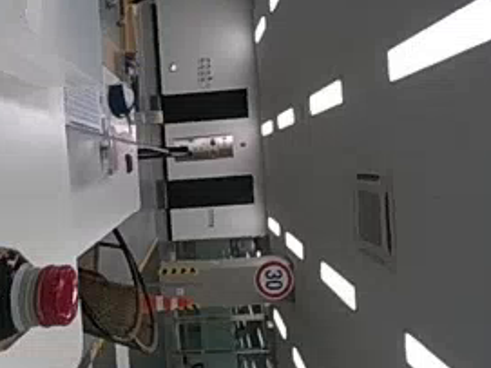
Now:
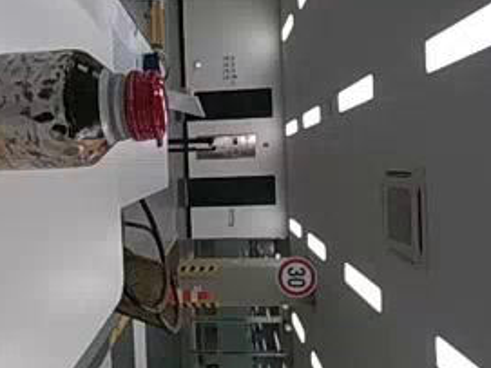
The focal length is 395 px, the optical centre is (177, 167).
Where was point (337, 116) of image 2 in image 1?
[310, 119]
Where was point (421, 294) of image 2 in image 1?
[391, 293]
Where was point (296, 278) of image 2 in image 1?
[273, 280]
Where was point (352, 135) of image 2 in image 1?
[324, 137]
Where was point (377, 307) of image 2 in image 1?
[352, 305]
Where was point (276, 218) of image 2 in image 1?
[255, 216]
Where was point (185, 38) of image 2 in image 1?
[160, 42]
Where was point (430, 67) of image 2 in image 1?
[393, 76]
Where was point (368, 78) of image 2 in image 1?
[337, 83]
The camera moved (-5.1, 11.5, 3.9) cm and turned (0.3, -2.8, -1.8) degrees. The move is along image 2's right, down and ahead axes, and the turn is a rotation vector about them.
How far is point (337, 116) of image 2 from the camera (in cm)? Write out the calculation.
In image 1: (310, 119)
Lens distortion: small
With the camera's turn undone = (310, 119) rotated by (-0.3, 2.8, 1.8) degrees = (333, 125)
Disparity in y = 125 - 116 = 9 px, too small to triangulate
Depth: about 540.2 cm
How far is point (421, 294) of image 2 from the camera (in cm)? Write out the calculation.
In image 1: (391, 293)
Lens distortion: small
With the camera's turn undone = (391, 293) rotated by (-0.3, 2.8, 1.8) degrees = (413, 306)
Disparity in y = 306 - 294 = 12 px
Pixels from centre = 306 - 167 = 139 px
Depth = (focal length * move down - pixels from centre * move ahead) / disparity = (395 * 11.5 - 139 * 3.9) / 12 = (4542.5 - 542.1) / 12 = 4000.4 / 12 = 333.4 cm
